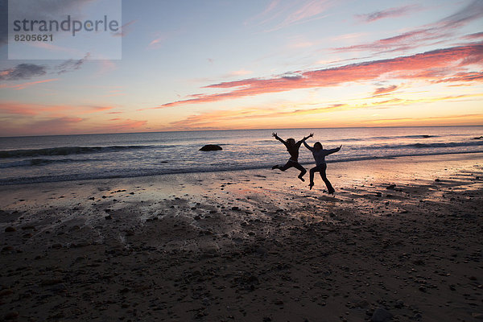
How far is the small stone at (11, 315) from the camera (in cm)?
368.4
